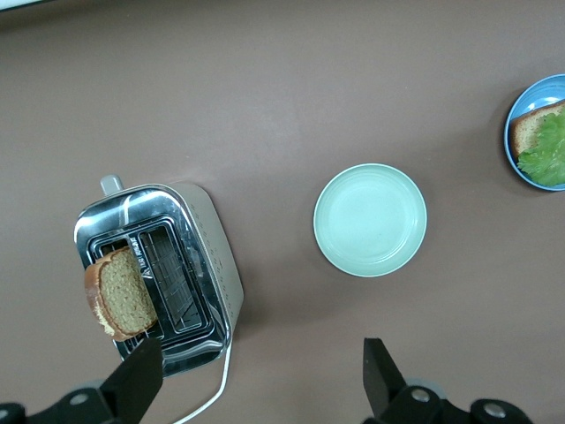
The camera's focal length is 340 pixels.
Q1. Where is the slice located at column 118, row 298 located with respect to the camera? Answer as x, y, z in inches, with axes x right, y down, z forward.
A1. (-7.8, 3.9, 16.0)

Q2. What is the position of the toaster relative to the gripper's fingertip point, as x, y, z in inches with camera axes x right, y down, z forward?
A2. (-5.3, -2.0, 10.3)

